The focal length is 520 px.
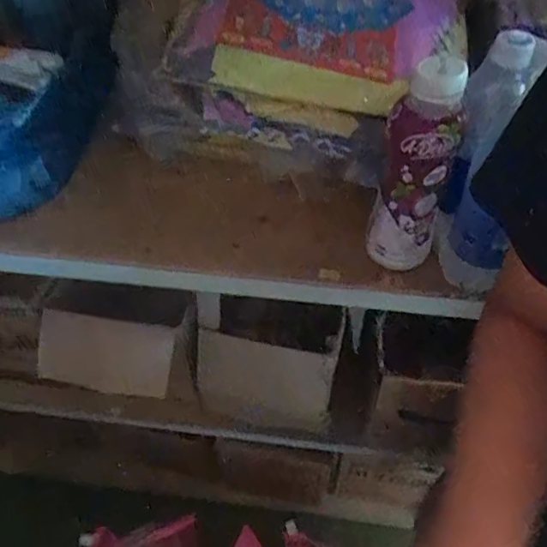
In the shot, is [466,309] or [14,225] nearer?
[466,309]

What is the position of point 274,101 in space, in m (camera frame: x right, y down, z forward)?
(0.001, -0.166, 0.501)

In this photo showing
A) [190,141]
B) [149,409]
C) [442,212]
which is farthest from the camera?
[149,409]

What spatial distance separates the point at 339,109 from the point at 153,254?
355 mm

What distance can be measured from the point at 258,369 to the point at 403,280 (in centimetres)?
26.5

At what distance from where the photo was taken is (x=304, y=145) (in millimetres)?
517

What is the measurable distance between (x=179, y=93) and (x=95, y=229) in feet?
0.754

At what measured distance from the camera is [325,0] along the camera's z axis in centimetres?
58.2

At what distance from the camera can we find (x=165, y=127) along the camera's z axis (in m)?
0.569

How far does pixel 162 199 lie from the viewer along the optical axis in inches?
25.63

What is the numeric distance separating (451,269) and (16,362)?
693 millimetres

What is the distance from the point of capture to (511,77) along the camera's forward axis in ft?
1.373

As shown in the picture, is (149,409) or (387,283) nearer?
(387,283)

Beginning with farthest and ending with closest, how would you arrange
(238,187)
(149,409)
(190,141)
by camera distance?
(149,409) > (238,187) > (190,141)

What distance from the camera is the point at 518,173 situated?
14.49 inches

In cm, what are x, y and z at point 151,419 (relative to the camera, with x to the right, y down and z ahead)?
(-21.3, 25.5, 90.3)

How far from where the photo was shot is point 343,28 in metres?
0.566

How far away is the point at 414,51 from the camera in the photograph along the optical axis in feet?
1.870

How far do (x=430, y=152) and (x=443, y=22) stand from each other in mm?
276

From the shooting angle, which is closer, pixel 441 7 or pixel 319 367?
pixel 441 7

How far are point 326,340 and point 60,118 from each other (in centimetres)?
41.5

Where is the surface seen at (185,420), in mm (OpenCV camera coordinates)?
(-151, 252, 888)

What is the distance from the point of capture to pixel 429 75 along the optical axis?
39.0cm
